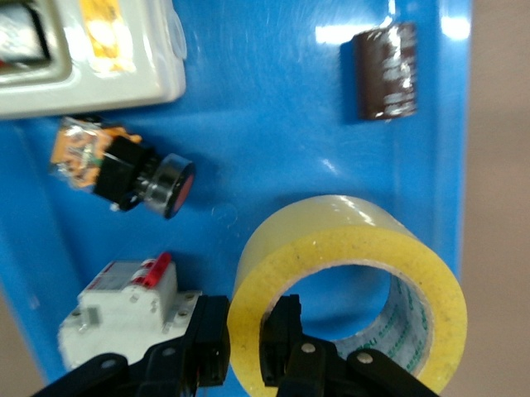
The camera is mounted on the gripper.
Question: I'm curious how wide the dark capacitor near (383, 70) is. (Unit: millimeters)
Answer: 28 mm.

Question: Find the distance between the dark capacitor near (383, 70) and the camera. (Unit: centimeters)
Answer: 15.3 cm.

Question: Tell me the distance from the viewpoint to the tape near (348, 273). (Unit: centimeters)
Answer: 21.7 cm.

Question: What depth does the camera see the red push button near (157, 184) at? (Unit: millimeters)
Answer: 165 mm.

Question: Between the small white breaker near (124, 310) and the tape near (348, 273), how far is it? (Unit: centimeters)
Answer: 14.1 cm.

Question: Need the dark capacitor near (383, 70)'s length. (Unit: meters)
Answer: 0.042 m.

